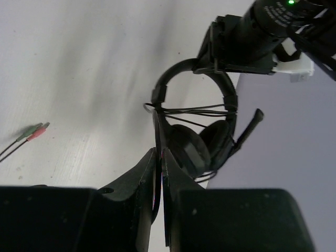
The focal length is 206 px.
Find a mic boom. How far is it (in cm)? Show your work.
Location: (247, 132)
Opposite edges: (234, 153), (261, 110)
Span in the image = √((261 − 234)² + (153 − 110)²) = 51 px
True span ≈ 8.2 cm
Distance = focal length × true span ÷ span in the image = 206 × 8.2 ÷ 51 = 33.1 cm
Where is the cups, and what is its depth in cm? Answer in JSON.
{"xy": [199, 141], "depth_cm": 30.2}
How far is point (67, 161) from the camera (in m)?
0.392
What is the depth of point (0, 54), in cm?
29.7
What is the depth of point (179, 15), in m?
0.522
